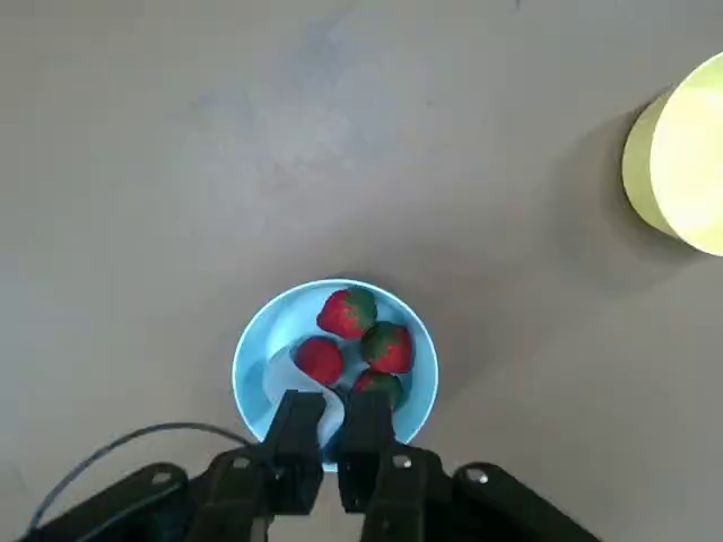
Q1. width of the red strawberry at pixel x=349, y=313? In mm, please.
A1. Side to side, the width of the red strawberry at pixel x=349, y=313 is about 32 mm.

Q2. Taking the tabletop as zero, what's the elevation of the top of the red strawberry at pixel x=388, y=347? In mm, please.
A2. Measured up from the tabletop, the highest point of the red strawberry at pixel x=388, y=347 is at 36 mm.

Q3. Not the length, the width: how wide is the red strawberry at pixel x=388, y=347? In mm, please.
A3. For the red strawberry at pixel x=388, y=347, the width is 31 mm.

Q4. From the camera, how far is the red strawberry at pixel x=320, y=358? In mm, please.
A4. As far as I can tell, the red strawberry at pixel x=320, y=358 is 273 mm from the camera.

